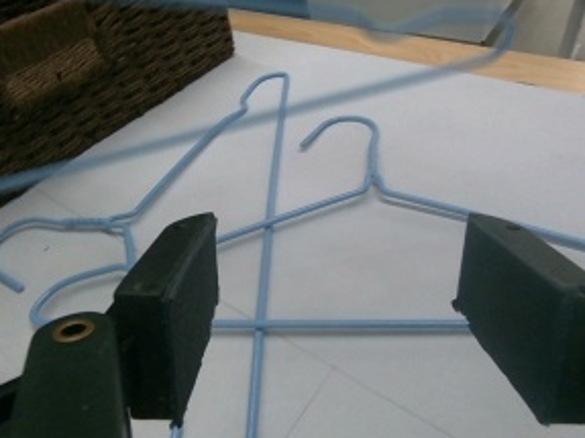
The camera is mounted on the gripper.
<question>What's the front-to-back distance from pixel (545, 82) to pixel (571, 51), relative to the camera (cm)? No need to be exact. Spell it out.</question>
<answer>one hundred eight centimetres</answer>
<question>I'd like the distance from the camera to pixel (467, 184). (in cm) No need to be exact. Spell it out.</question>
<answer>twenty-nine centimetres</answer>
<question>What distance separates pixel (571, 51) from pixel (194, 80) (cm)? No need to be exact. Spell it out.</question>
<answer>one hundred fifty-three centimetres</answer>
